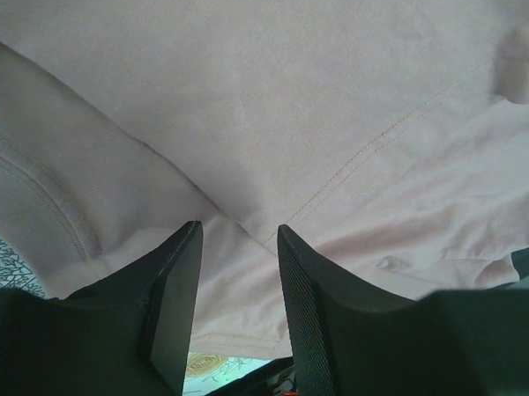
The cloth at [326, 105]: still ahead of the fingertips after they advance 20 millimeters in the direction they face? yep
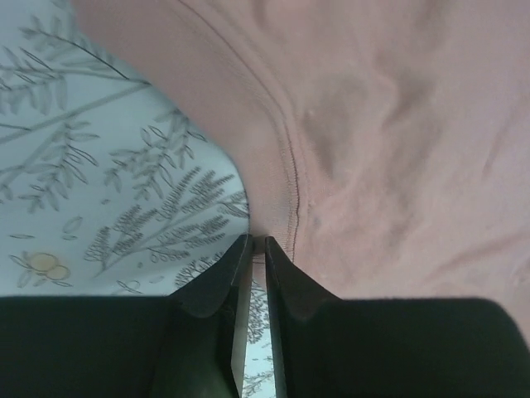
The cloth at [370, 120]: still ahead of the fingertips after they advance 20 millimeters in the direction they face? yep
